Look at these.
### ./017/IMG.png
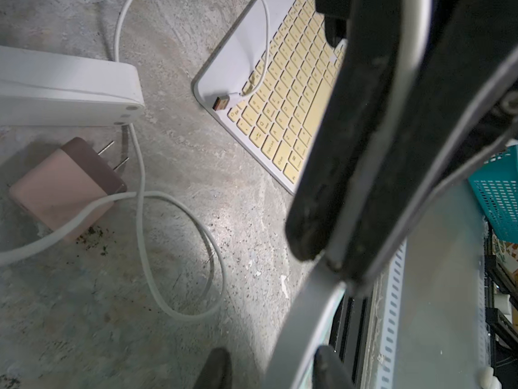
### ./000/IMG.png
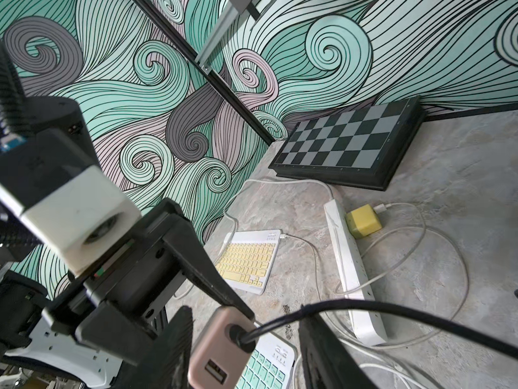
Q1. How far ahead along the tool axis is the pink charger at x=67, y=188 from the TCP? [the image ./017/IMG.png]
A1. 91 millimetres

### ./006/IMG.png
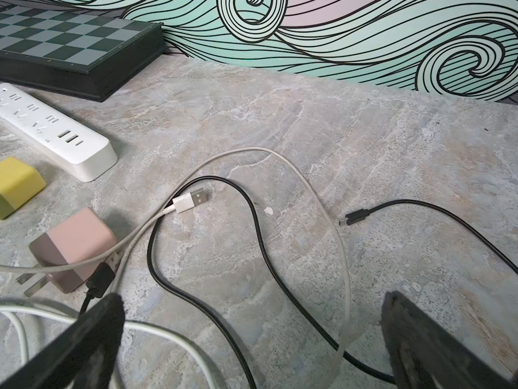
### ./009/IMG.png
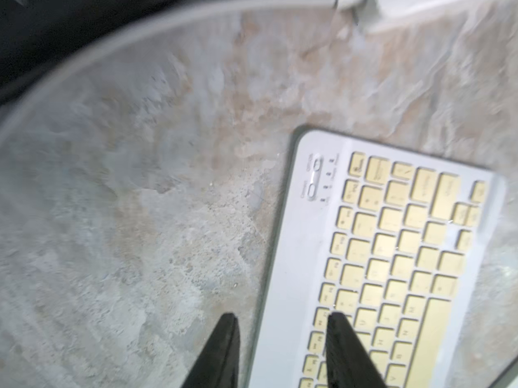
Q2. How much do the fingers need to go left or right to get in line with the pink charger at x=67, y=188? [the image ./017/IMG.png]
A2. left by 114 millimetres

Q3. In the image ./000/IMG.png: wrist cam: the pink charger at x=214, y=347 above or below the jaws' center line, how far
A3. down by 39 millimetres

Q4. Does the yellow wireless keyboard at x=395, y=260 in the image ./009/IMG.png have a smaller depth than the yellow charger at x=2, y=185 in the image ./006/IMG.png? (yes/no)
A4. yes

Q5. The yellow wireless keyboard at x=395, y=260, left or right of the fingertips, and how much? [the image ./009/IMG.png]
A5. right by 82 millimetres

